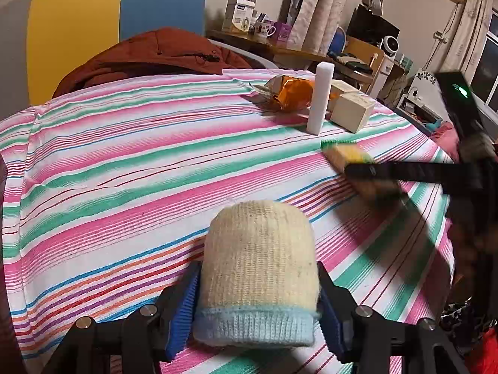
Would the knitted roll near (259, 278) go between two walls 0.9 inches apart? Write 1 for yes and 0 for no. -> 0
